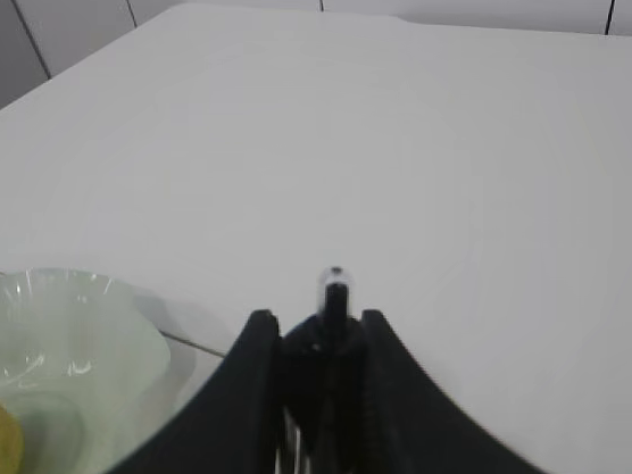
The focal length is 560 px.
**From where this photo was taken, how far away is the spot at pixel [44, 119]?**
Somewhere near 0.706 m.

**From where this photo was taken, how far away is the spot at pixel [383, 450]?**
Somewhere near 0.076 m.

**From where this photo was taken, how far away is the spot at pixel [247, 306]?**
Somewhere near 0.421 m.

**From where this photo was taken, how far away is the spot at pixel [237, 86]?**
Somewhere near 0.708 m.

**From where this photo was taken, how far away is the spot at pixel [24, 89]?**
Somewhere near 1.291 m.

**From where this photo was taken, how far away is the spot at pixel [492, 299]?**
Somewhere near 0.395 m.

